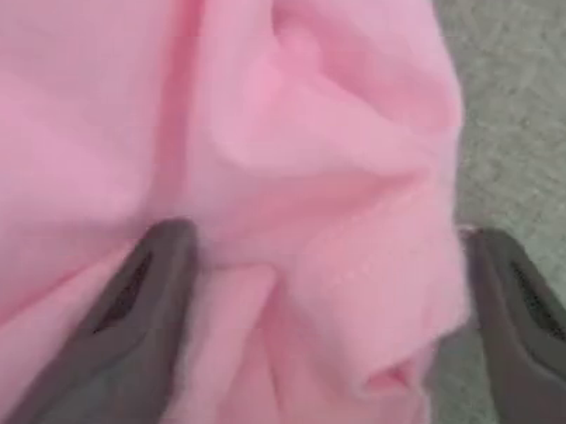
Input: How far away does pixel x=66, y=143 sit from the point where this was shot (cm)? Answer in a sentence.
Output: The camera sees pixel x=66, y=143 at a depth of 10 cm.
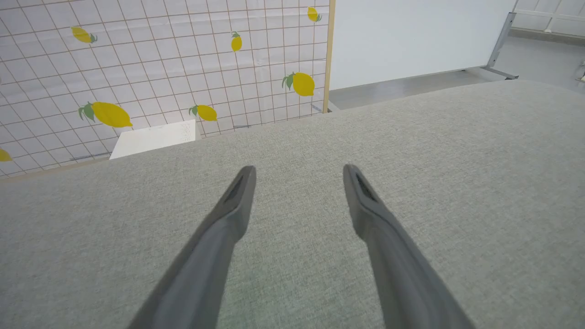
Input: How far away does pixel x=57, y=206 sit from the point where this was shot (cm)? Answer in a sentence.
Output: The camera sees pixel x=57, y=206 at a depth of 17 cm.
